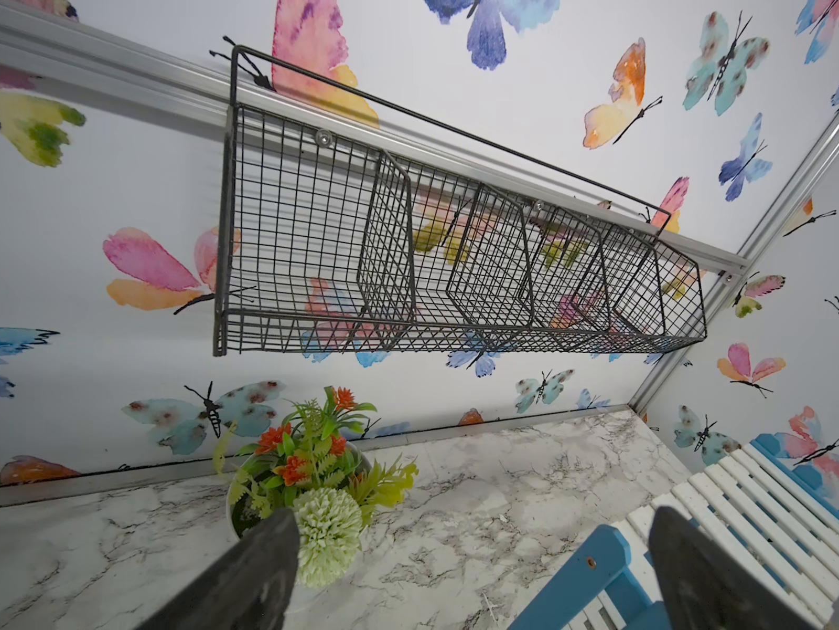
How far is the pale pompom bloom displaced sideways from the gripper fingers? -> 10.7 cm left
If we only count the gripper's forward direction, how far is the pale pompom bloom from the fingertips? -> 11.7 cm
